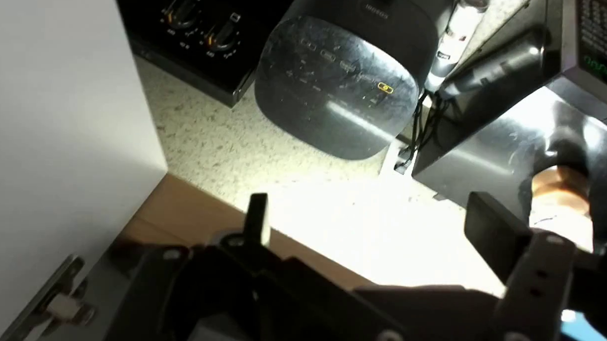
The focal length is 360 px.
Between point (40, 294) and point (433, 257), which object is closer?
point (40, 294)

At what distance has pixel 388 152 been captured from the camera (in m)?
0.794

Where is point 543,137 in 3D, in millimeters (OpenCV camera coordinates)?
(337, -46, 515)

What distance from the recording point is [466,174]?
633 millimetres

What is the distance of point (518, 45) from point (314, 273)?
2.417 ft

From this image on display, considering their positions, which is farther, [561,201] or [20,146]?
[561,201]

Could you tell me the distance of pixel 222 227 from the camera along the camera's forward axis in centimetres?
32.8

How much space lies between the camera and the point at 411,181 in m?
0.781

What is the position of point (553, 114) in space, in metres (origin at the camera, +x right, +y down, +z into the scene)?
(0.327, -0.074, 0.481)

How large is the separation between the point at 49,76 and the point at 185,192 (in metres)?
0.188

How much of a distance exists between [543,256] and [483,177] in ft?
1.867

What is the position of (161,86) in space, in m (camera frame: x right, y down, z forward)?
(-0.268, -0.159, 0.685)

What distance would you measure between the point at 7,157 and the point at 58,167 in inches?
1.42

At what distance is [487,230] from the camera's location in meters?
0.144

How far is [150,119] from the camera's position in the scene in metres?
0.261

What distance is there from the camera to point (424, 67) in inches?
21.53

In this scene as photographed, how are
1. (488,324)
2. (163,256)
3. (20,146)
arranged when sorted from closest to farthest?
(488,324)
(163,256)
(20,146)

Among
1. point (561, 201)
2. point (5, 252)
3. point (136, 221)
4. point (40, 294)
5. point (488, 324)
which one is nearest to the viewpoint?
point (488, 324)

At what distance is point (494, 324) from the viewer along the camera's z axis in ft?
0.246

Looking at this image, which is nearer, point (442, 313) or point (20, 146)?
point (442, 313)

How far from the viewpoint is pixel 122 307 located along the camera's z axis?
0.286ft

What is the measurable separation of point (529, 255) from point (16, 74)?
0.615ft

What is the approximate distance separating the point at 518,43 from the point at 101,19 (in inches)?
28.11
